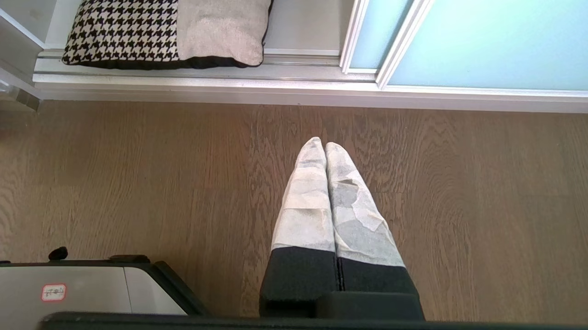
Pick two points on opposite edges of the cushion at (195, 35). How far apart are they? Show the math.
Actual size ≈ 42.7 cm
Edges: (68, 35), (265, 35)
Size in pixels = 265 − 68 = 197 px
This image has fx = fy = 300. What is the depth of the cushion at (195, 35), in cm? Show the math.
Distance = focal length × actual size ÷ size in pixels = 300 × 42.7 ÷ 197 = 65.0 cm
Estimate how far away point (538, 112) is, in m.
0.800
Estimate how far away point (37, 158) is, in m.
0.748
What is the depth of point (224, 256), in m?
0.697
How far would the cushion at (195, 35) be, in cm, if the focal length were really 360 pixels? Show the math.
Distance = focal length × actual size ÷ size in pixels = 360 × 42.7 ÷ 197 = 78.0 cm
